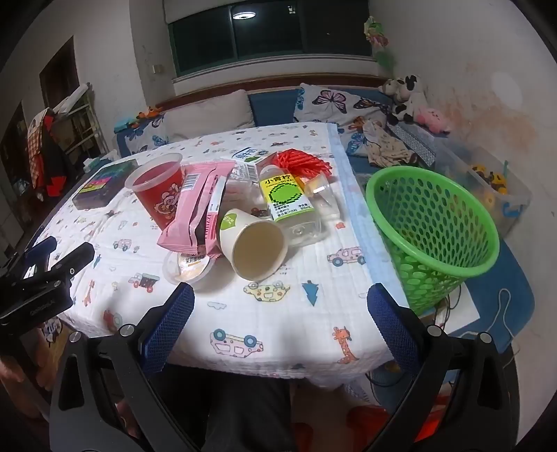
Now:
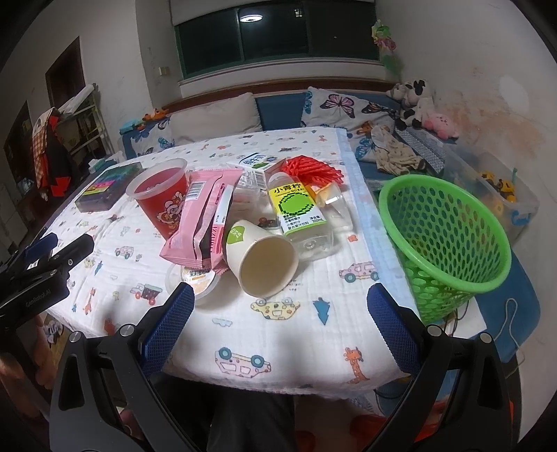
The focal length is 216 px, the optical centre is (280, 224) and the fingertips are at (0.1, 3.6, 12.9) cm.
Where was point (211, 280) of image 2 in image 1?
[205, 265]
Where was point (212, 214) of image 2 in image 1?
[206, 203]
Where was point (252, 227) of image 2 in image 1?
[244, 214]
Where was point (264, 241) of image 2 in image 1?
[254, 226]
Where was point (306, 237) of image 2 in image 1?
[294, 223]
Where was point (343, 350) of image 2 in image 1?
[332, 330]
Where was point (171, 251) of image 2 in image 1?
[168, 239]
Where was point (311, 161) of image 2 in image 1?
[300, 154]
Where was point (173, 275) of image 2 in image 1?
[170, 263]
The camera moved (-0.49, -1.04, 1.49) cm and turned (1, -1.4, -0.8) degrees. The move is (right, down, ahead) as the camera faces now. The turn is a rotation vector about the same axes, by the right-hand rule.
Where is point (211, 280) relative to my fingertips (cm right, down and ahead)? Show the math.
Match in image 1: (205, 265)
Lens distortion: too large to triangulate
Depth ≈ 20.7 cm
Right of the camera ≈ -7.1 cm
Down from the camera ≈ 5.7 cm
Offset = (right, down, depth) − fingertips = (-7.1, 5.7, 20.7) − (0.1, 3.6, 12.9) = (-7.2, 2.1, 7.8) cm
Would the fingertips close on that exact spot? no
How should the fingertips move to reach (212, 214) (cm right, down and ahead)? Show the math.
Match in image 1: (206, 203)
Lens distortion: small
Without the rotation = (206, 203) rotated by (-1, 1.4, 0.8) degrees = (212, 206)
Shift in y = 206 − 214 = -8 px, too small to triangulate
Depth ≈ 22.6 cm
Right of the camera ≈ -7.4 cm
Down from the camera ≈ -1.1 cm
Offset = (right, down, depth) − fingertips = (-7.4, -1.1, 22.6) − (0.1, 3.6, 12.9) = (-7.5, -4.7, 9.7) cm
Would the fingertips close on that exact spot? no
